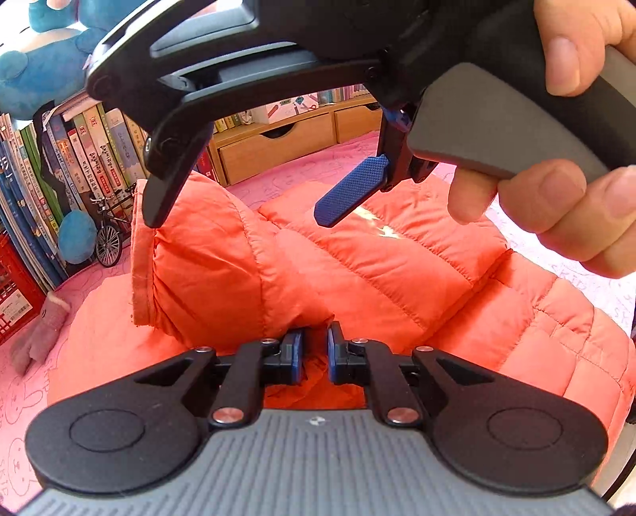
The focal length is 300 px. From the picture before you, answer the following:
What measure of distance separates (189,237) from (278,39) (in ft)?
0.293

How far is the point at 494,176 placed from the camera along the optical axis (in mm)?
70

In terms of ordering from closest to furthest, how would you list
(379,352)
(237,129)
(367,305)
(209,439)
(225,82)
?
(209,439), (225,82), (379,352), (367,305), (237,129)

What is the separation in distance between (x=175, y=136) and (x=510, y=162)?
9.6cm

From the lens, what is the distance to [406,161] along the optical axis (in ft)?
0.508

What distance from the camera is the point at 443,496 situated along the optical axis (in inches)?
1.36

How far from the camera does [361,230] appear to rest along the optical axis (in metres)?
0.234

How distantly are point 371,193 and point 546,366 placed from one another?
171mm

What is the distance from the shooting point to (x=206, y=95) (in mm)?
71

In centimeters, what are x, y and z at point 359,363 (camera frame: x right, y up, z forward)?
(1.5, -3.6, 9.7)

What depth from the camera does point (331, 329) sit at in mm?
127

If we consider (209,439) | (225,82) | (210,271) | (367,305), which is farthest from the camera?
(367,305)

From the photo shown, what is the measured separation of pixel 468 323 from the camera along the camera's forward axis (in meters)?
0.194

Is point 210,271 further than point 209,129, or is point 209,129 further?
point 210,271

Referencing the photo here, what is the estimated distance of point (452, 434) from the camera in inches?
1.95

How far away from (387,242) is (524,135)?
173 millimetres

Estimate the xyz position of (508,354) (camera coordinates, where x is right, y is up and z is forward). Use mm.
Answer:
(130, -66, 164)

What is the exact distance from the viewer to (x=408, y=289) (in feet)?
0.652

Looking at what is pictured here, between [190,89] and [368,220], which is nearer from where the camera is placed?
[190,89]

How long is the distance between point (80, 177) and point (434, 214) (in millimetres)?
481

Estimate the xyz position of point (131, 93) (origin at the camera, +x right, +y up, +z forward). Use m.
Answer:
(-0.050, 0.045, 0.060)

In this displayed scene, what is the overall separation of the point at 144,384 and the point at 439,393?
7.9 centimetres

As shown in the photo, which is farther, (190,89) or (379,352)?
(379,352)
